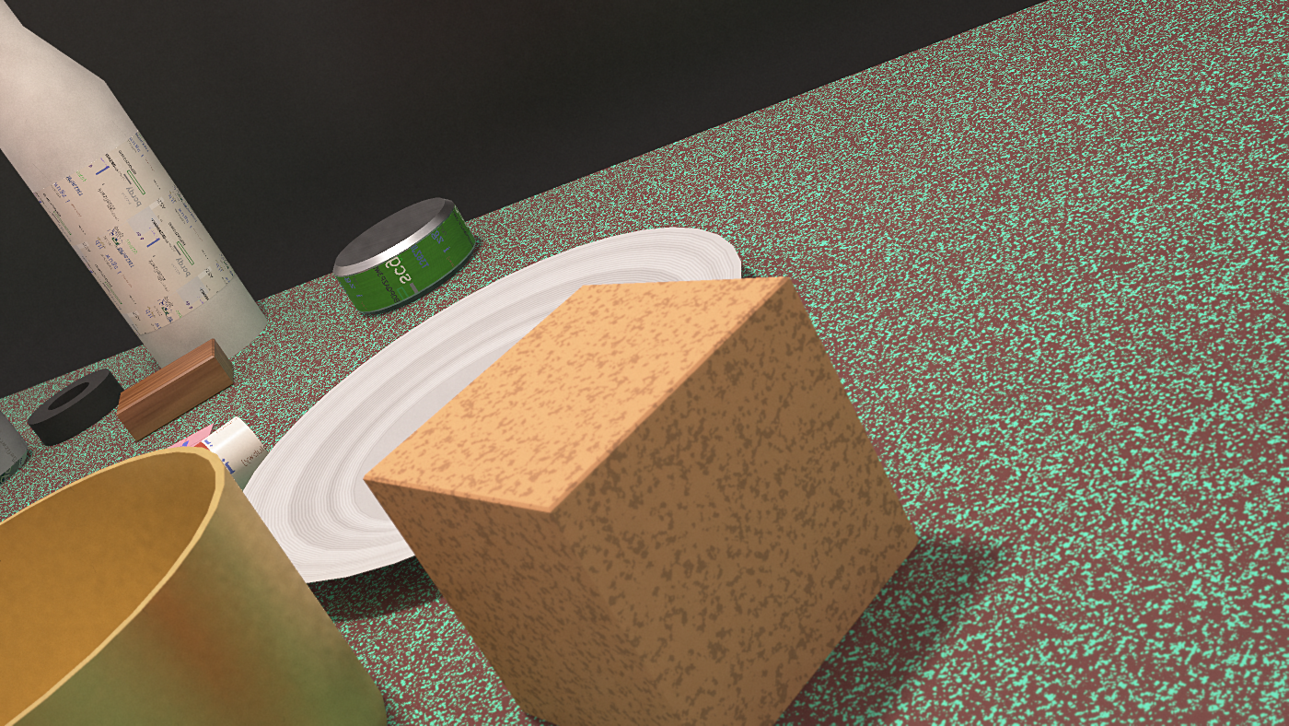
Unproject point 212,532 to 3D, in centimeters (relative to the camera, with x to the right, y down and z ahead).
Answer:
(-12.0, 4.7, 37.5)

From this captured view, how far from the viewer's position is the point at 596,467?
0.307m

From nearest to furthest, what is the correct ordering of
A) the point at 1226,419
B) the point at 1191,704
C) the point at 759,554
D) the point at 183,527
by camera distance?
the point at 1191,704 < the point at 759,554 < the point at 1226,419 < the point at 183,527

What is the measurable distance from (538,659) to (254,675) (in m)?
0.079

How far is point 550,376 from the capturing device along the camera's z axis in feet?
1.190

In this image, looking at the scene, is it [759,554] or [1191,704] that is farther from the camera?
[759,554]

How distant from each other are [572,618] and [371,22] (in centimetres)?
71.5

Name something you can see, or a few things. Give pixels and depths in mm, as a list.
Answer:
- block [175,390]: 829 mm

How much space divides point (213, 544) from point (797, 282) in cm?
28.1

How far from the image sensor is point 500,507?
31.6 centimetres

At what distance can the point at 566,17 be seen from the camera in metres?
0.912

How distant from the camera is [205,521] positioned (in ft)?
1.237

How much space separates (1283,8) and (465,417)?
41.2cm

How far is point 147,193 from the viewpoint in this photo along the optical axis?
860 mm

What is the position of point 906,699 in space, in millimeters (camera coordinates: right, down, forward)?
(64, 82, 331)

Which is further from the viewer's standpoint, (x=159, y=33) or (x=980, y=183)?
(x=159, y=33)

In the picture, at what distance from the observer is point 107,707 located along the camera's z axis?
33.7 centimetres

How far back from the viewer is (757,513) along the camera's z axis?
1.114 ft
